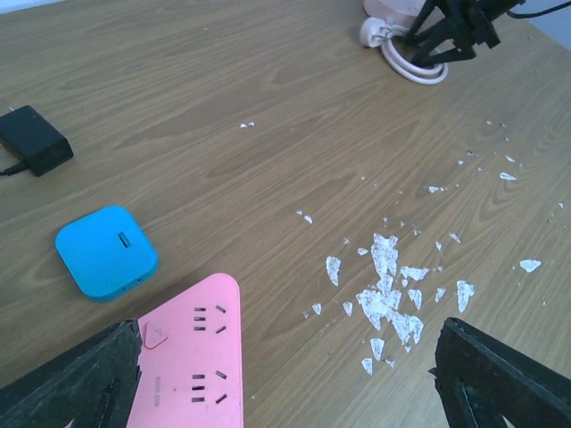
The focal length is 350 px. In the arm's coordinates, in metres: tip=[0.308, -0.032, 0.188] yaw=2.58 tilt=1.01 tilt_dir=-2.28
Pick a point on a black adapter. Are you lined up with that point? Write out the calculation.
Black adapter: pixel (40, 149)
Spot straight below the gripper: (236, 391)
Gap right in the image ≈ -0.166 m
Gap up in the image ≈ 0.170 m
Image right, in the arm's axes = (cos(yaw), sin(yaw)) = (cos(2.58), sin(2.58)) = (-0.846, 0.533)
Image up, in the arm's axes = (-sin(yaw), cos(yaw)) = (-0.533, -0.846)
Move = gap right × image right + gap up × image up = -0.166 × (-0.846, 0.533) + 0.170 × (-0.533, -0.846) = (0.050, -0.232) m
New position = tip + move = (0.308, -0.032) + (0.050, -0.232) = (0.358, -0.264) m
Distance to move = √(0.050² + (-0.232)²) = 0.237 m
Lined up (within 0.02 m)? 0.237 ≥ 0.02, so no
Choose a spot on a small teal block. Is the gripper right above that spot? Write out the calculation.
Small teal block: pixel (108, 254)
Spot straight below the gripper: (236, 391)
Gap right in the image ≈ -0.098 m
Gap up in the image ≈ 0.091 m
Image right, in the arm's axes = (cos(yaw), sin(yaw)) = (cos(2.58), sin(2.58)) = (-0.846, 0.533)
Image up, in the arm's axes = (-sin(yaw), cos(yaw)) = (-0.533, -0.846)
Move = gap right × image right + gap up × image up = -0.098 × (-0.846, 0.533) + 0.091 × (-0.533, -0.846) = (0.034, -0.129) m
New position = tip + move = (0.308, -0.032) + (0.034, -0.129) = (0.342, -0.161) m
Distance to move = √(0.034² + (-0.129)²) = 0.133 m
Lined up (within 0.02 m)? 0.133 ≥ 0.02, so no
